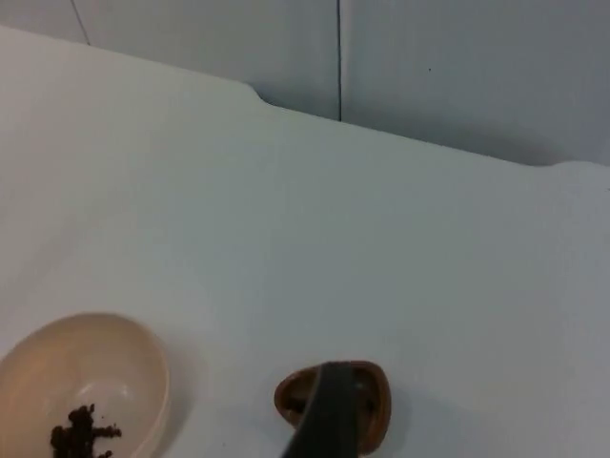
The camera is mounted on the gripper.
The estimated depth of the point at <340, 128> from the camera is 730 mm.
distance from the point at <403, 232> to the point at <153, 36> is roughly 452 mm
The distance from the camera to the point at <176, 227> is 638 mm.
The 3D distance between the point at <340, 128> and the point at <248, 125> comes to 119 mm.
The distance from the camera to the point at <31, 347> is 477 mm.
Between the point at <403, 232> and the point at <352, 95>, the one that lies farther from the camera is the point at <352, 95>.
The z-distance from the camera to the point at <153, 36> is 800 mm.
